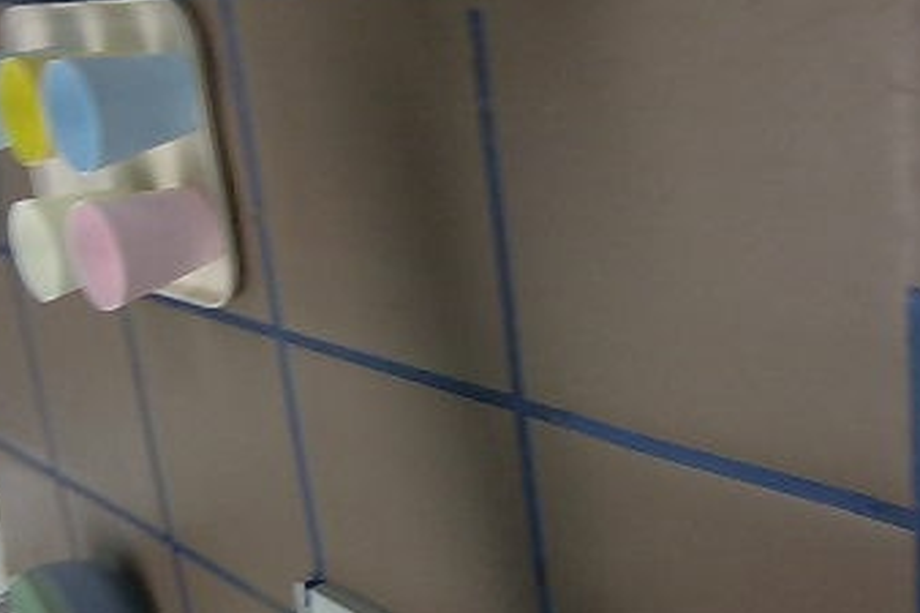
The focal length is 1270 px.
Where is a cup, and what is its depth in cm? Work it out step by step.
Position in the image: (137, 243)
Opposite edges: (73, 264), (214, 213)
Size in pixels = sqrt((214 - 73)^2 + (264 - 213)^2) = 150 px
Physical size: about 10.2 cm
Depth = focal length * physical size / size in pixels = 1270 * 10.2 / 150 = 86.4 cm
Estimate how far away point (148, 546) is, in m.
1.154
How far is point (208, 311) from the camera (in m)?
0.940
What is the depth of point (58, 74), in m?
0.822
